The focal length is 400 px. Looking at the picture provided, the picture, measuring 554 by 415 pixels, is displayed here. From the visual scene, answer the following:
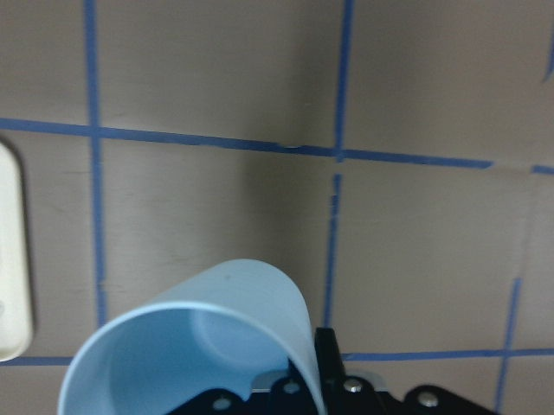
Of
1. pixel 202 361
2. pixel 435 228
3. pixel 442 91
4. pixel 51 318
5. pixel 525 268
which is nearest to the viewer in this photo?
pixel 202 361

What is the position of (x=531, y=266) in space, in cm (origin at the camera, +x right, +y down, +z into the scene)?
(31.2, 7.2, 49.7)

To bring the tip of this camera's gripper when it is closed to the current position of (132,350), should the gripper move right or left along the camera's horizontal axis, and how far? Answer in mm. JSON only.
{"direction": "left", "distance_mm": 71}

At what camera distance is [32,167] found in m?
0.376

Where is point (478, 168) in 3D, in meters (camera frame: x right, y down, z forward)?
(0.227, -0.047, 0.458)

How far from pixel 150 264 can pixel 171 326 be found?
0.801 feet

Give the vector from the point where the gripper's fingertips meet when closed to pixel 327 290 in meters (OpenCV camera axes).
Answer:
(0.042, 0.035, 0.295)

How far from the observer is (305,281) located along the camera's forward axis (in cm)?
44.8

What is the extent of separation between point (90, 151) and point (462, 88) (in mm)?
391

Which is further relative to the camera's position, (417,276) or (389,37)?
(417,276)

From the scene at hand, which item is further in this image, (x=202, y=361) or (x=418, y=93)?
(x=418, y=93)

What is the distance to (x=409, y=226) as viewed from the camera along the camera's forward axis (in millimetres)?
458

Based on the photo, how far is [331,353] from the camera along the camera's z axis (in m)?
0.137

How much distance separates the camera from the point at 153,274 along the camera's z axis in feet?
1.367

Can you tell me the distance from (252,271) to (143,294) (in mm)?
265

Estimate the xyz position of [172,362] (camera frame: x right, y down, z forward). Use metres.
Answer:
(-0.047, 0.068, 0.178)

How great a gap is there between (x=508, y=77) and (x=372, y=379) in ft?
1.442

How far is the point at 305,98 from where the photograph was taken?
409 millimetres

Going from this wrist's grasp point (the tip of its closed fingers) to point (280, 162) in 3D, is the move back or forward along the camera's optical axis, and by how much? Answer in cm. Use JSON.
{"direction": "forward", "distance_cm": 25.7}

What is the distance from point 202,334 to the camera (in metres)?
0.200

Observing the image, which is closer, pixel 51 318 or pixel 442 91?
pixel 51 318

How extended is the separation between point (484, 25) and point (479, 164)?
14.9 centimetres

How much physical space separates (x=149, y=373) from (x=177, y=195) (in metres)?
0.258

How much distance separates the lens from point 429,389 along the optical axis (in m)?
0.107

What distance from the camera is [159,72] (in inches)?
14.94

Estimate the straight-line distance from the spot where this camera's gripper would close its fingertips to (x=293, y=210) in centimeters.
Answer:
27.5

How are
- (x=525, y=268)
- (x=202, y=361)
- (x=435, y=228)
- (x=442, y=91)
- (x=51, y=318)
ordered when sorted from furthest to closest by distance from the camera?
(x=525, y=268), (x=435, y=228), (x=442, y=91), (x=51, y=318), (x=202, y=361)
